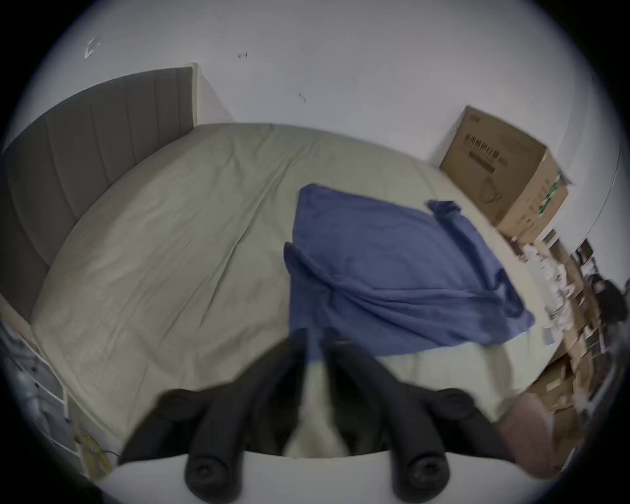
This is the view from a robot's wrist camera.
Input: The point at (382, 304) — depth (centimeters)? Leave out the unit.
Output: 23.4
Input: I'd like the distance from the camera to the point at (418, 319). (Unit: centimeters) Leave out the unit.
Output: 23.1
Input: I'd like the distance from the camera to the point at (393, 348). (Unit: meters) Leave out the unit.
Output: 0.204
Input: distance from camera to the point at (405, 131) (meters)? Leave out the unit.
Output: 0.844
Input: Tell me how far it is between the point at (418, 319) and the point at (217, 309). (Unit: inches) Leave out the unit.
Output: 10.5
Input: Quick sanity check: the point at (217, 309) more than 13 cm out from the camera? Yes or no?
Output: Yes.
